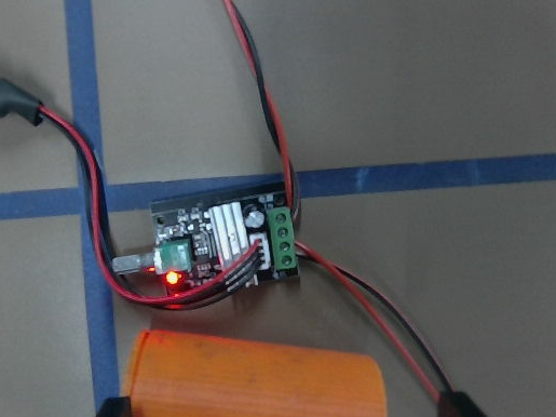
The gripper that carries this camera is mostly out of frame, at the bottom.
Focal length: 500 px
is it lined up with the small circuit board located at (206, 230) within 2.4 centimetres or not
nope
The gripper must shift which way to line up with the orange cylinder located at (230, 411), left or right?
Left, as far as I can tell.
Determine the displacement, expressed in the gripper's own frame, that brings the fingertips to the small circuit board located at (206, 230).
It's 2.5 centimetres to the left, 5.3 centimetres up and 2.9 centimetres forward.
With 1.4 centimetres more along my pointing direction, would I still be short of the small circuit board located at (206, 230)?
yep
